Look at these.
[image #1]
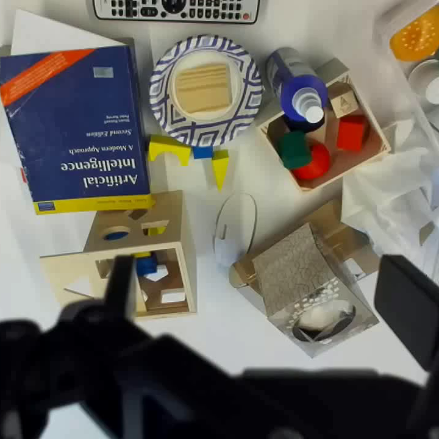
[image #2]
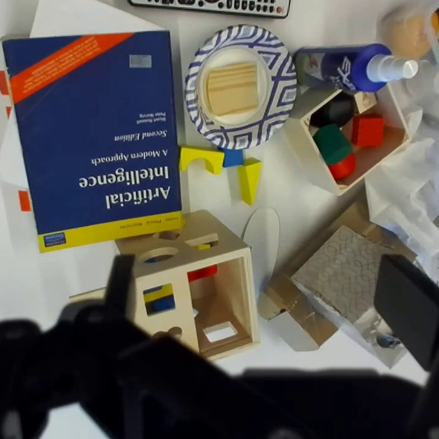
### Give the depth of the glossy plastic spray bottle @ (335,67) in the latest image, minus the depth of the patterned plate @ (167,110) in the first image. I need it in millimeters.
-112 mm.

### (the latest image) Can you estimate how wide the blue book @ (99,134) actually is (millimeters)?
Approximately 181 mm.

